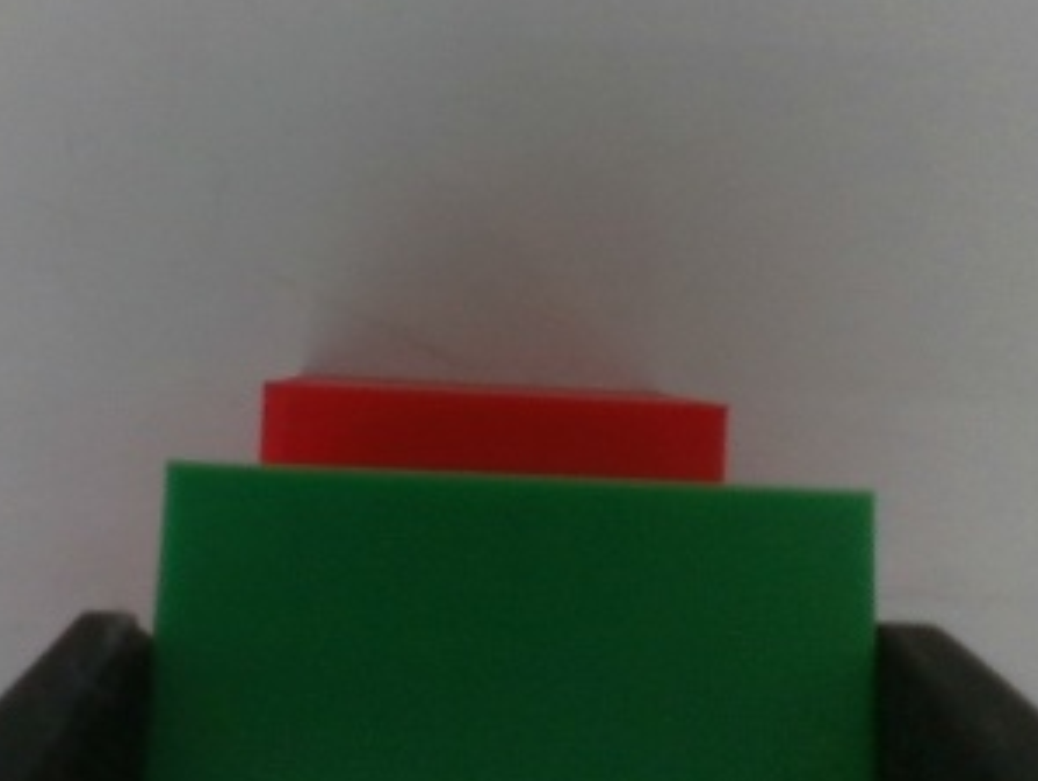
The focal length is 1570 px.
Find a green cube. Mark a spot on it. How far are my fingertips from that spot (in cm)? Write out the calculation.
Where the fingertips would meet: at (496, 736), depth ≈ 11.9 cm
Green cube: at (513, 681), depth ≈ 11.3 cm
Ahead = object depth − fingertip depth = 11.3 − 11.9 = -0.6 cm
Right of the fingertips ≈ 0.1 cm
Down from the fingertips ≈ -0.6 cm
Total distance = √(ahead² + right² + down²) = √((-0.6)² + 0.1² + (-0.6)²) = 0.9 cm
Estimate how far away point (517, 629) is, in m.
0.113
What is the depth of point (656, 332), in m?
0.221
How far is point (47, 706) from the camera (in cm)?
9.9
